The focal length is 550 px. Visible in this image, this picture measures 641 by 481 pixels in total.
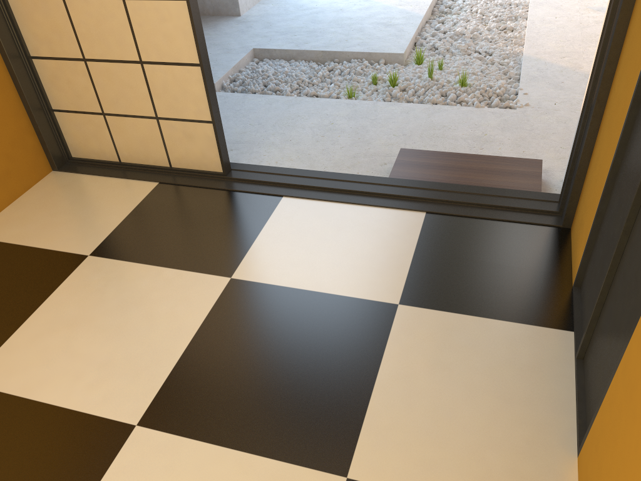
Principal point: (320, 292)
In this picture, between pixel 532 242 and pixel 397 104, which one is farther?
pixel 397 104

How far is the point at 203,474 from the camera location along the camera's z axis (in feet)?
5.04

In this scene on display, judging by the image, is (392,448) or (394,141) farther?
(394,141)

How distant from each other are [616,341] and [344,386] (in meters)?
0.77

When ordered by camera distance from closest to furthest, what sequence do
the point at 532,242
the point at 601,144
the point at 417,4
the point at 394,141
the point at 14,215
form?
the point at 601,144, the point at 532,242, the point at 14,215, the point at 394,141, the point at 417,4

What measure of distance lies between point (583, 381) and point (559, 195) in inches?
41.5

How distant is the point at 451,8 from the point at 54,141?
3871 mm

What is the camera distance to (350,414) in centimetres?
165

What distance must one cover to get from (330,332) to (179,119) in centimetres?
136

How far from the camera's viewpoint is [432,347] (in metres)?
1.82

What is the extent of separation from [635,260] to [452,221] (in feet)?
3.47

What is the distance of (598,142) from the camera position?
1.92 meters

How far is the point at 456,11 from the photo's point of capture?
4946 mm

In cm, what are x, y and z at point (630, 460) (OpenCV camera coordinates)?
(59, 32, 106)

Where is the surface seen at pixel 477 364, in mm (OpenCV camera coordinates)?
(498, 229, 1755)

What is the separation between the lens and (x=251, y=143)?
3275 mm

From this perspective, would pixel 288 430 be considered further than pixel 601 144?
No

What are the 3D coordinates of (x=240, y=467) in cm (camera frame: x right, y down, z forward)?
(-23, 49, 155)

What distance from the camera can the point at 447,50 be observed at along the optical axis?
4.19 m

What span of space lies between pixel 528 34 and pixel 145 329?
387 cm

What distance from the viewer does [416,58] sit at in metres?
4.04

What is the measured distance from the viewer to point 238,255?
2263 mm

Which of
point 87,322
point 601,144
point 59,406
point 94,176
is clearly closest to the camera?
point 59,406
